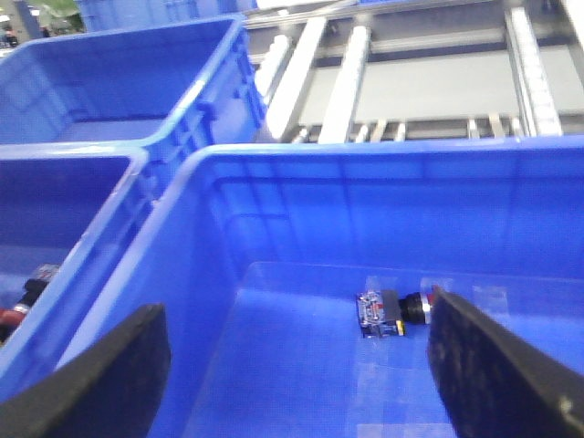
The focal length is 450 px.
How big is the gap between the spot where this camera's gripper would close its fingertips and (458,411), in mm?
40

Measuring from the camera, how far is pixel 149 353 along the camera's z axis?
102 millimetres

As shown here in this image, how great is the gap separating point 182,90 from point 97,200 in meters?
0.326

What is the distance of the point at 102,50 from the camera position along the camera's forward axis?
76.4cm

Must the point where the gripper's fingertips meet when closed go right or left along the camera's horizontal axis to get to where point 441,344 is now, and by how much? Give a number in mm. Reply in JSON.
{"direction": "right", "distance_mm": 33}

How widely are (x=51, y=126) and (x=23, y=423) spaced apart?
895 mm

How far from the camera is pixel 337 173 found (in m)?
0.402

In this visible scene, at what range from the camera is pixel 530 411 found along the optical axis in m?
0.071

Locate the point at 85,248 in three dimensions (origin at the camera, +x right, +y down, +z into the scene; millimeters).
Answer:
(-164, 32, 365)

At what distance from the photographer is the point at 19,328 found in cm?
31.6

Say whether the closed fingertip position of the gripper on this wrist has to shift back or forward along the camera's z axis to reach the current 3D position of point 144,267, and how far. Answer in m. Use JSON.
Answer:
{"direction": "forward", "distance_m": 0.230}

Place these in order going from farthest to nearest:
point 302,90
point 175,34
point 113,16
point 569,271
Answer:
1. point 113,16
2. point 302,90
3. point 175,34
4. point 569,271

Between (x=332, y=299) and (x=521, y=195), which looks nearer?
(x=521, y=195)

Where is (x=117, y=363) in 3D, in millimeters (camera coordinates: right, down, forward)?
(-33, 30, 87)

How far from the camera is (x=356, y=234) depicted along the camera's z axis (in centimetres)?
45.4

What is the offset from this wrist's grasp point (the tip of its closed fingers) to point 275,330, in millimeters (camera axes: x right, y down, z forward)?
(-17, 93, 342)

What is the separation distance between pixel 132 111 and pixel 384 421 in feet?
2.270

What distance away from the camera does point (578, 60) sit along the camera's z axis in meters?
0.745

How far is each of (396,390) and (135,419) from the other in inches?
13.56

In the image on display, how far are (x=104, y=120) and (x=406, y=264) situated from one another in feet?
2.170

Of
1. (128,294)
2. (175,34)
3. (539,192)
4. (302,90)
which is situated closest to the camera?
(128,294)

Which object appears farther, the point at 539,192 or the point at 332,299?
the point at 332,299

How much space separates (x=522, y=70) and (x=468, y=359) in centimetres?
77.2

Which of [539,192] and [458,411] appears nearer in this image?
[458,411]

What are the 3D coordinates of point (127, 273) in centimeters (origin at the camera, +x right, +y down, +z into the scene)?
(-12.0, 4.8, 33.4)

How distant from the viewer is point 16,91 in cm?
77.3

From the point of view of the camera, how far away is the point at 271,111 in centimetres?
75.3
